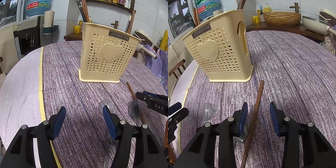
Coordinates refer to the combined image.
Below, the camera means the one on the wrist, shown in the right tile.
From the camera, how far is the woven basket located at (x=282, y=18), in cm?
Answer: 43.8 cm.
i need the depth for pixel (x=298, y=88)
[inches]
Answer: 5.9 in.
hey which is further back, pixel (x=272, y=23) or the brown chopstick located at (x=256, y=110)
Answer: Pixel (x=272, y=23).
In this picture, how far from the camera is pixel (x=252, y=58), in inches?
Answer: 9.8 in.
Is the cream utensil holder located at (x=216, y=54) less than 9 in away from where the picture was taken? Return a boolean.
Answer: True
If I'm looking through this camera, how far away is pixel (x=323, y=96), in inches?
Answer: 4.8 in.
